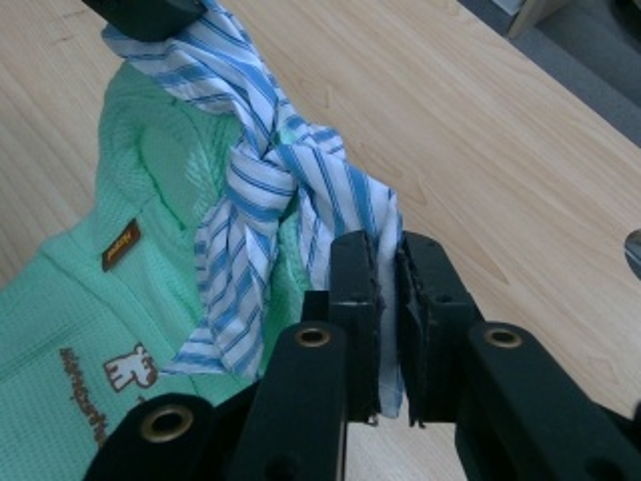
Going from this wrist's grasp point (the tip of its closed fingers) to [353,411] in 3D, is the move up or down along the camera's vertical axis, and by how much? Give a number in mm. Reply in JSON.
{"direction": "down", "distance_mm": 23}

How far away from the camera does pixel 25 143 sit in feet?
0.878

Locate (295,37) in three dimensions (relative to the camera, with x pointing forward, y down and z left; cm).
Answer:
(33.7, -15.7, 1.9)

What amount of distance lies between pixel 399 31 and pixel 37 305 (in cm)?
32.0

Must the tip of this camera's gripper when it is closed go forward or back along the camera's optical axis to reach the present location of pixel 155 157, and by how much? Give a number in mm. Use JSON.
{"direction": "forward", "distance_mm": 33}

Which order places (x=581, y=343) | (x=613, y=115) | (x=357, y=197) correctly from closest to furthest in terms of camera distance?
(x=357, y=197), (x=581, y=343), (x=613, y=115)

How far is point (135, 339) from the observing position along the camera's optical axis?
8.37 inches

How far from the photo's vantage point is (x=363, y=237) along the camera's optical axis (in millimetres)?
87

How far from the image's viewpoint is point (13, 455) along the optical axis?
0.194 meters

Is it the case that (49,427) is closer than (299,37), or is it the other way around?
(49,427)

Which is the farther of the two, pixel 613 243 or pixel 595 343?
pixel 613 243

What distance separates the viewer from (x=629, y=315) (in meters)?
0.262

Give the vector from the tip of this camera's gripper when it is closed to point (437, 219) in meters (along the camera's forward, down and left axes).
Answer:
(0.166, -0.020, -0.060)

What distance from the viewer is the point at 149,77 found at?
4.28 inches

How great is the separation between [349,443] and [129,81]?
18.2 cm

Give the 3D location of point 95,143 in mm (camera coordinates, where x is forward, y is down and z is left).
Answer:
(272, -59, 137)

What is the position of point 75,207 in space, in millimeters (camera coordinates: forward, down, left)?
(252, -19, 137)

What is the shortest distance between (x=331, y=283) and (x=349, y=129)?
0.241 metres

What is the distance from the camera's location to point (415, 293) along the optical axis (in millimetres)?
78

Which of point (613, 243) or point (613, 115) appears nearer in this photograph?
point (613, 243)

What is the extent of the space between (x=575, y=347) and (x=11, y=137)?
1.175ft

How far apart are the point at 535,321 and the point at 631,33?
1.615 m

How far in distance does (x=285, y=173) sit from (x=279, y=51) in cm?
26.5

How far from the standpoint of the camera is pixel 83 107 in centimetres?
28.4

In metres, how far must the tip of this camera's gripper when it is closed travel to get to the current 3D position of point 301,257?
0.025

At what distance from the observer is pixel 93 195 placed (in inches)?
10.10

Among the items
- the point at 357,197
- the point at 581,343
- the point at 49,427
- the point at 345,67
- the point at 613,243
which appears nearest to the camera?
the point at 357,197
